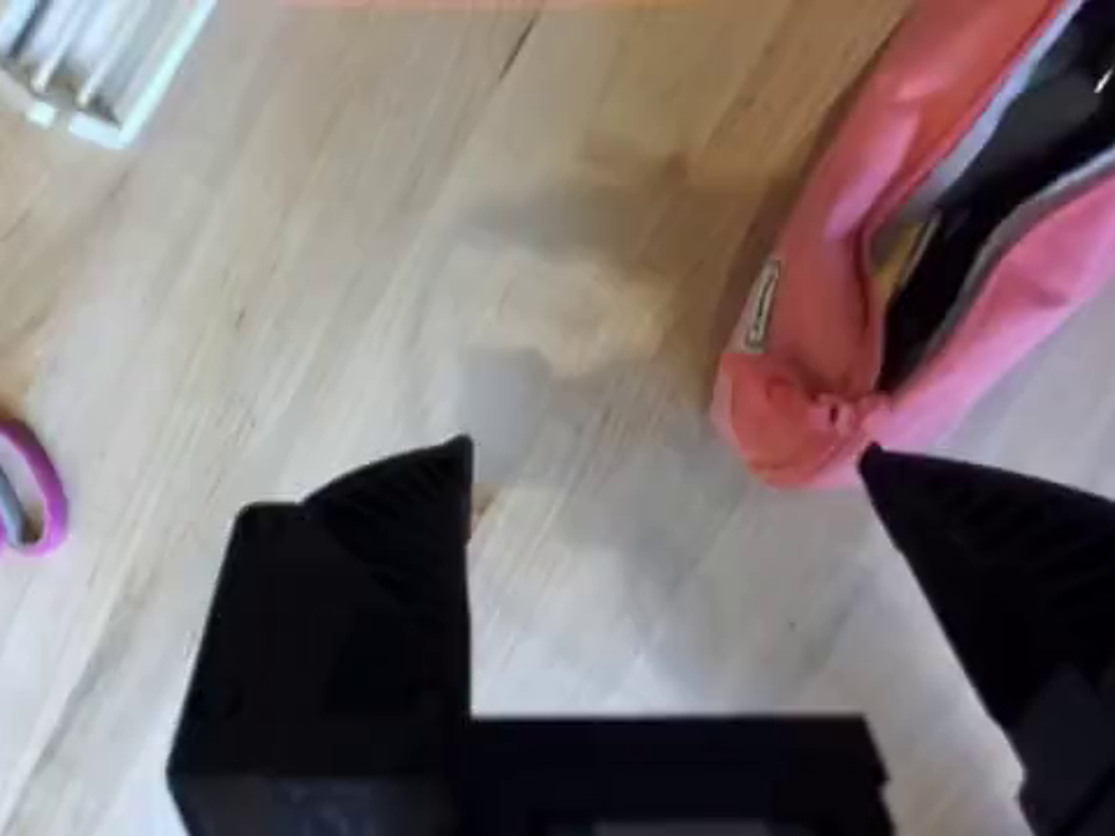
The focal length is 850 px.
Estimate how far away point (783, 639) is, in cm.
36.7
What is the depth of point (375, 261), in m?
0.39
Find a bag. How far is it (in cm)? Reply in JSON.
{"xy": [1020, 152], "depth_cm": 28.6}
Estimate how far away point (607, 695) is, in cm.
38.5
